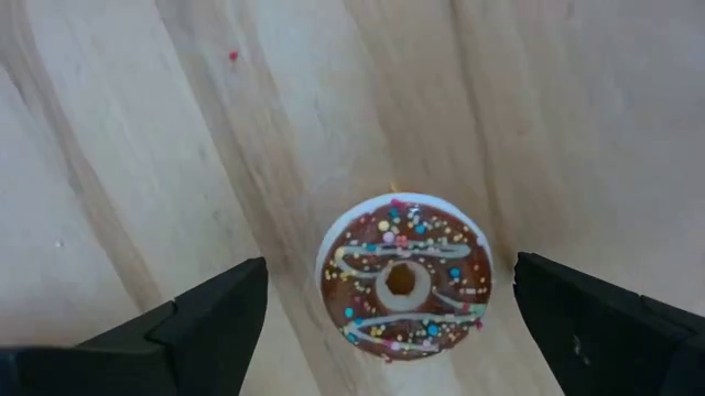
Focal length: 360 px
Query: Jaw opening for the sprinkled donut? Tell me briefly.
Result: The sprinkled donut: about 4.5 centimeters.
